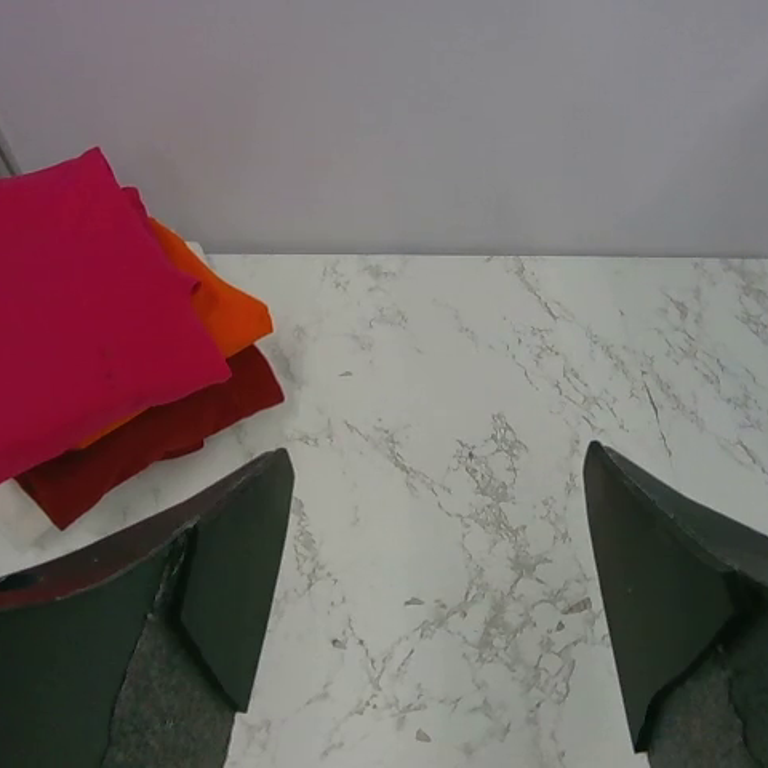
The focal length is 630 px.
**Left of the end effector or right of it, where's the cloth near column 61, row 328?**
left

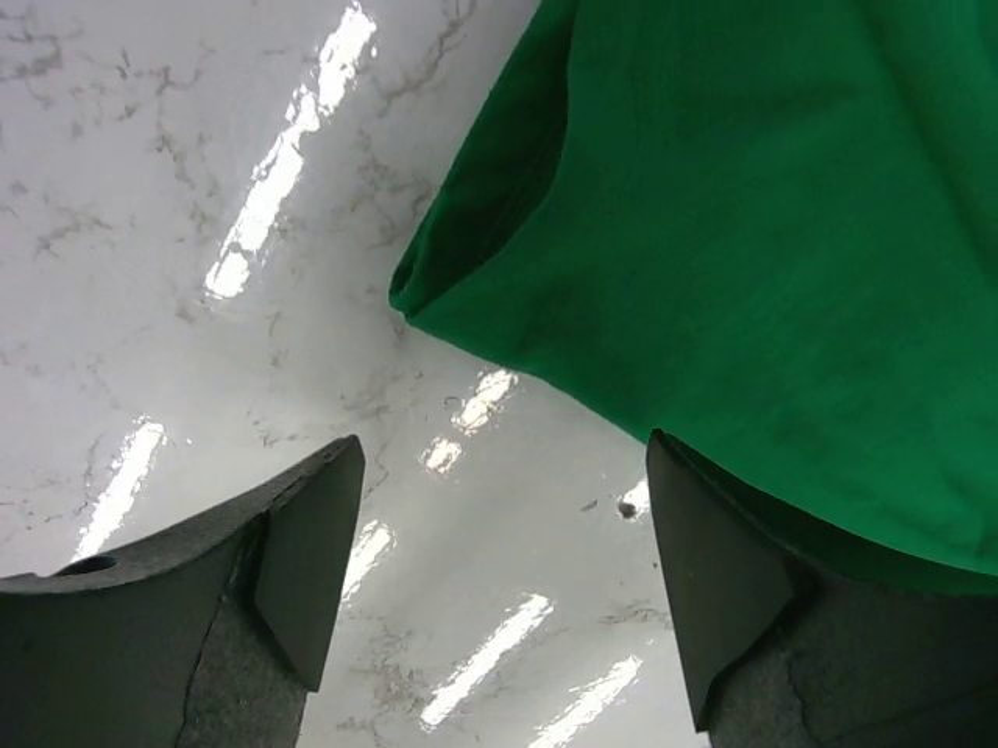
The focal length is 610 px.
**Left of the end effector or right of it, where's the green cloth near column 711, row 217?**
right

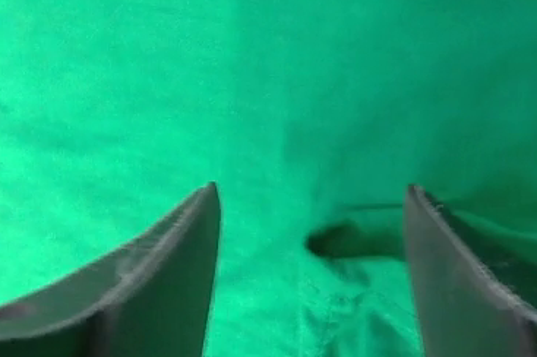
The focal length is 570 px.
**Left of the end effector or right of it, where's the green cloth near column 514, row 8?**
right

